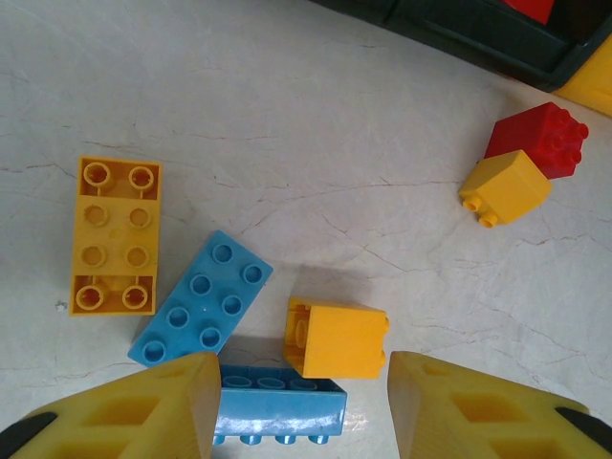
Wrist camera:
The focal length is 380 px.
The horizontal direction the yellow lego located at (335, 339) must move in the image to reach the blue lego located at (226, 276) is left.
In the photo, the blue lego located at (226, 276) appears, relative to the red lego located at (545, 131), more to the left.
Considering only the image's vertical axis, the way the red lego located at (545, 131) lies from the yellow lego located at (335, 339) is up.
